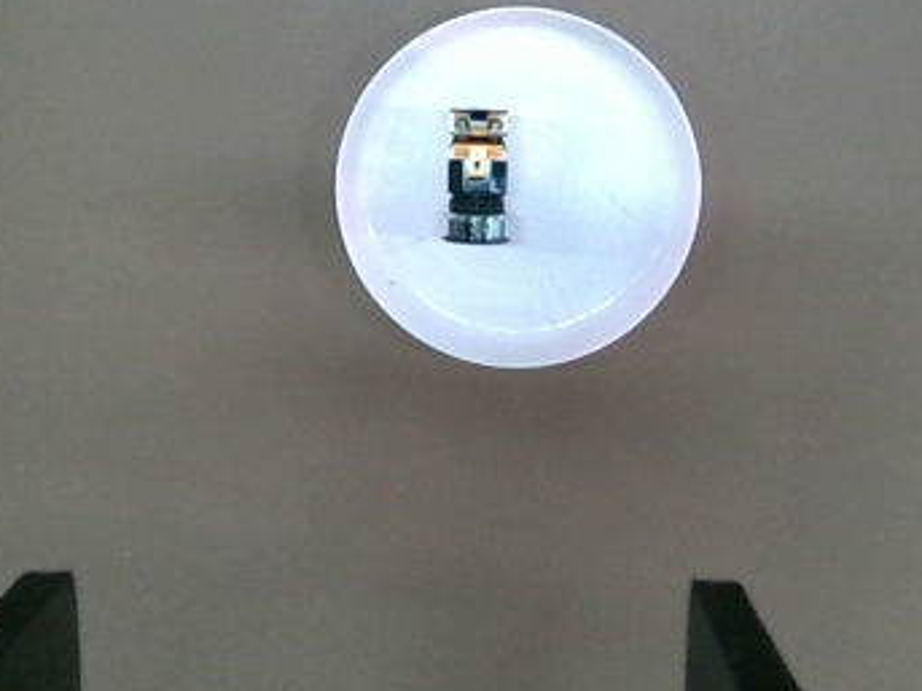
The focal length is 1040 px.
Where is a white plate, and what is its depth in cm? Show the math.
Position in the image: (600, 135)
Edge pixels: (337, 188), (700, 188)
Size in pixels = 700 − 337 = 363 px
True size ≈ 18.6 cm
Depth = focal length × true size ÷ size in pixels = 1040 × 18.6 ÷ 363 = 53.3 cm
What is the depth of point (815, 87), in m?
0.528
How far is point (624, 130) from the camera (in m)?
0.531
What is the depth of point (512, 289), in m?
0.551
